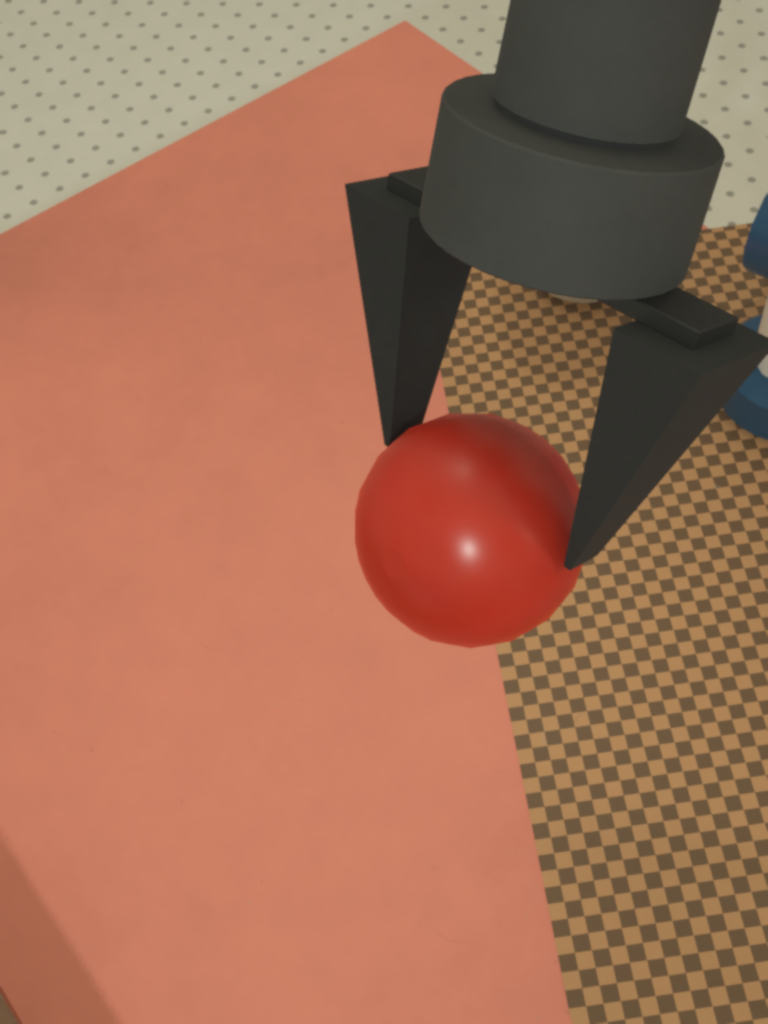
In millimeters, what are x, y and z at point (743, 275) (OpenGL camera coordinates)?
(248, 163, -869)

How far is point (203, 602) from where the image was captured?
74.4 cm

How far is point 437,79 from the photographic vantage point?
40.04 inches

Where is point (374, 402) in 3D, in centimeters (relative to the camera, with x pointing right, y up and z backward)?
(-0.6, 7.2, -82.5)

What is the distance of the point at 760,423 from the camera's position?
0.774m

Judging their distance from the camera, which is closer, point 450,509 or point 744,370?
point 744,370

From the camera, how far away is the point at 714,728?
0.677 meters

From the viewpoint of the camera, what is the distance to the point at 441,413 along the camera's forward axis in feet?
2.677

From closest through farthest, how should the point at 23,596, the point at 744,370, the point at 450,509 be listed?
the point at 744,370 < the point at 450,509 < the point at 23,596

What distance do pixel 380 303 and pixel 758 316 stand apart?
452mm

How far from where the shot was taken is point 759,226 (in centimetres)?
68.6

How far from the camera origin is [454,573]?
0.401 m

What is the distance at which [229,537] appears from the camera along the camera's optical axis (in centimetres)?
77.0

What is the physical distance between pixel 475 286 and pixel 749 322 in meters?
0.190

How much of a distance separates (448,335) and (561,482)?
2.71 inches

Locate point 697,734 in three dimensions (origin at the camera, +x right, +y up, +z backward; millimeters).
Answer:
(168, -119, -676)

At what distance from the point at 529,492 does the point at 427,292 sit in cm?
7.6

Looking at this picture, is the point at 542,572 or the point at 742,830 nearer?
the point at 542,572

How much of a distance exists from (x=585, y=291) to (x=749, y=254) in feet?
1.284

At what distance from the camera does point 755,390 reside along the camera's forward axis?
0.765m

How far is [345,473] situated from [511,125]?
460 millimetres

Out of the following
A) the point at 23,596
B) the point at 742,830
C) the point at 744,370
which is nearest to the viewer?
the point at 744,370

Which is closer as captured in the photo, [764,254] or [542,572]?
[542,572]
